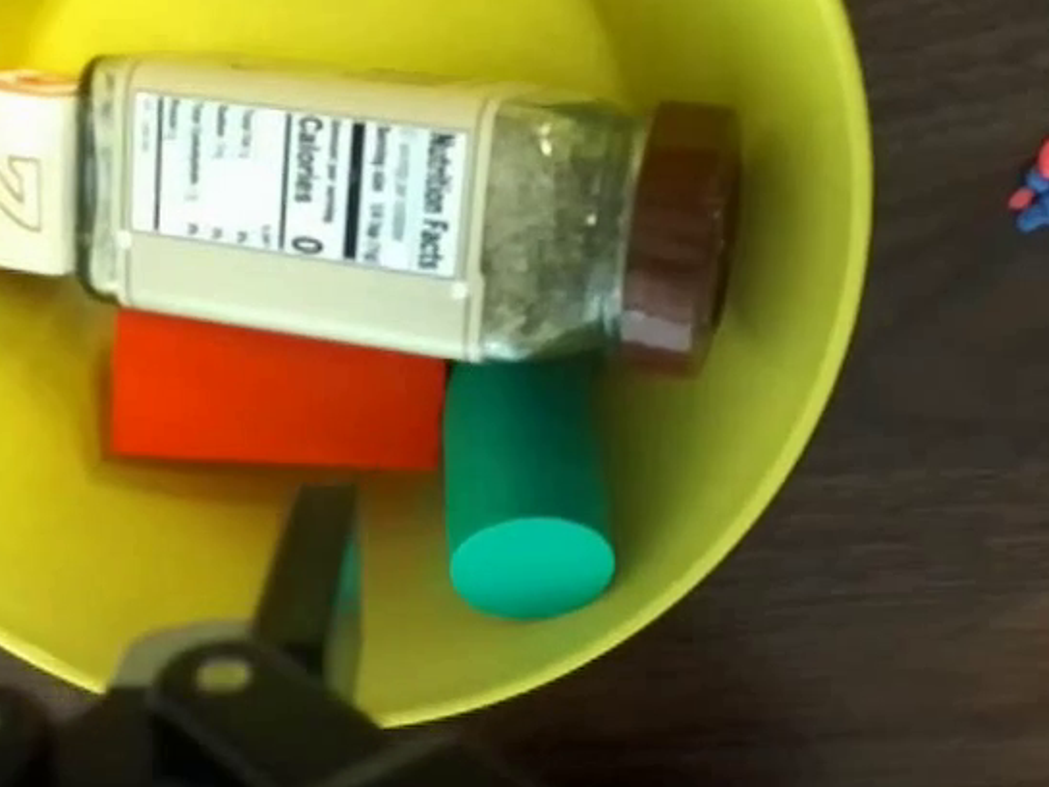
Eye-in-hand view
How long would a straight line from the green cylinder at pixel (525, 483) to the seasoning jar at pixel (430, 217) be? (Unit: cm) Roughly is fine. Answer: ~5cm
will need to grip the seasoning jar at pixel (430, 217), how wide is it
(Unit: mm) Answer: ~43mm
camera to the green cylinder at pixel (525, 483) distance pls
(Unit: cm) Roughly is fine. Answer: ~24cm
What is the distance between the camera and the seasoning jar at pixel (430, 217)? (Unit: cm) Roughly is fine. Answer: ~22cm
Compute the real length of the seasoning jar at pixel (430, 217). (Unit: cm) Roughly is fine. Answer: ~11cm
